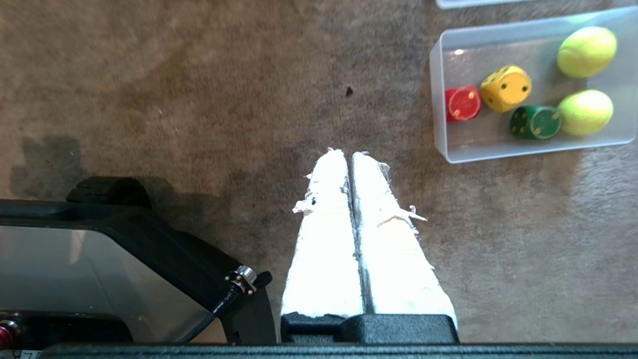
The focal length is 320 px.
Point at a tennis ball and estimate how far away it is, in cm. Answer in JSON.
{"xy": [588, 49], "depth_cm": 43.1}
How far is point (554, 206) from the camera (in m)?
0.534
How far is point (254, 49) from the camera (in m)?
0.492
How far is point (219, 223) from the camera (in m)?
0.551
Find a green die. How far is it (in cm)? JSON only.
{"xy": [535, 123], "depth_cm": 45.6}
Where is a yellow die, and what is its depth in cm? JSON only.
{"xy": [506, 86], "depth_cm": 44.5}
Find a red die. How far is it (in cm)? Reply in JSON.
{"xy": [461, 96], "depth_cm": 44.8}
